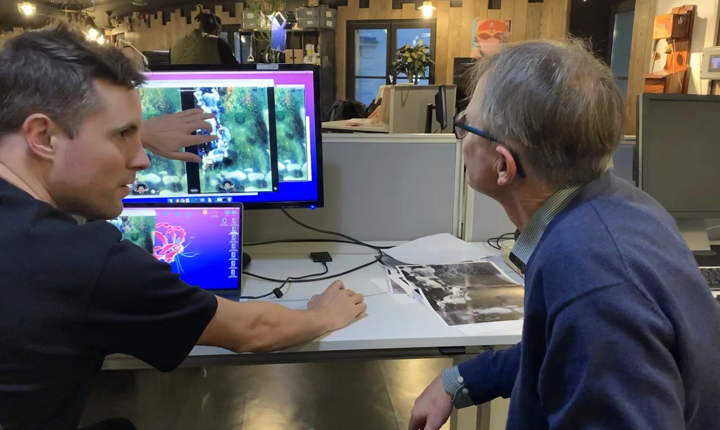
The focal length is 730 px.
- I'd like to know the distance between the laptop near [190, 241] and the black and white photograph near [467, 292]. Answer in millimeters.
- approximately 636 mm
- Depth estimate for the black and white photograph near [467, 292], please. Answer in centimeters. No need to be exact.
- approximately 164 cm
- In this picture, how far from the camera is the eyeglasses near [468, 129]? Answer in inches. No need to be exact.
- approximately 51 in
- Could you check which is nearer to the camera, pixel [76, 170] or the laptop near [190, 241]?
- pixel [76, 170]
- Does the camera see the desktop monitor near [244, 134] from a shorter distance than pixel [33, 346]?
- no
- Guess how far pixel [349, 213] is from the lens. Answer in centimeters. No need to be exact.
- approximately 205 cm
